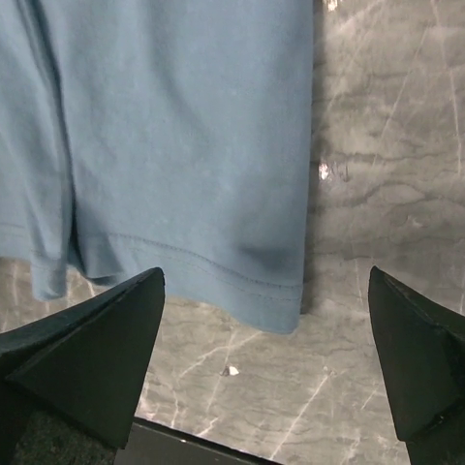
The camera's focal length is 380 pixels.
The cloth at (136, 133) is located 3.6 inches from the end effector's fingertips.
